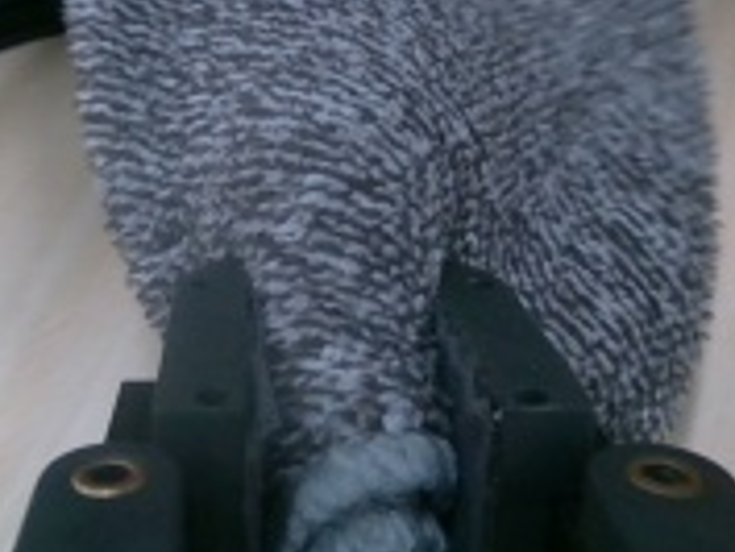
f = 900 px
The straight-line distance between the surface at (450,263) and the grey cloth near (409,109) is 18 mm.
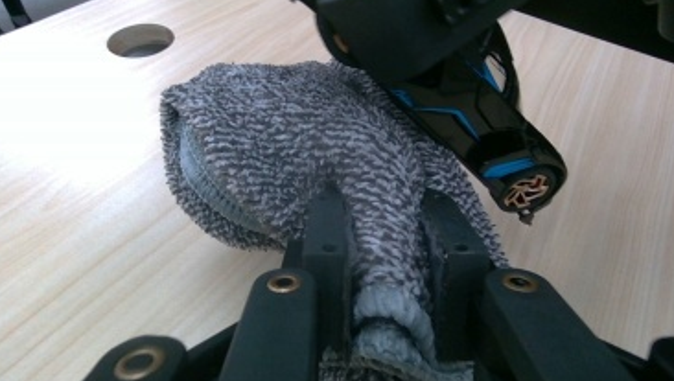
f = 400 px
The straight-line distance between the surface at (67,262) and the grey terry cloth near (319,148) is 170 mm.
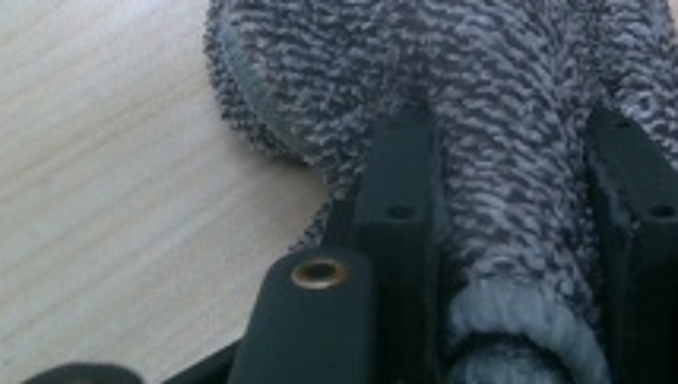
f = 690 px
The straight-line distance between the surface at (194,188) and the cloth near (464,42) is 73 mm.
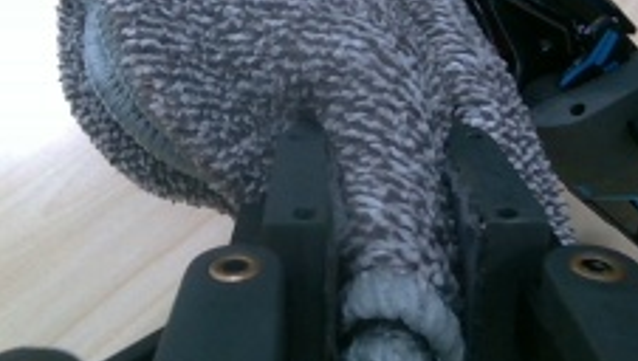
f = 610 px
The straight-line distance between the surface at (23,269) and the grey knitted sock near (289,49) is 195 mm.
